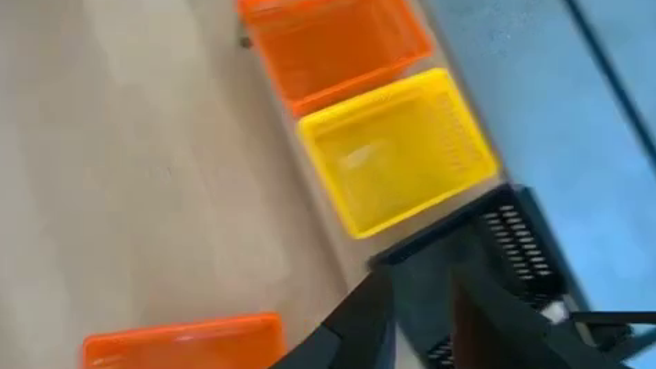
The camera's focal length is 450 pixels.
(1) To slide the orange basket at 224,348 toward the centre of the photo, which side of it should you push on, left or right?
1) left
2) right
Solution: 1) left
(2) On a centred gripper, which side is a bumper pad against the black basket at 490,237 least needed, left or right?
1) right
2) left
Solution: 2) left
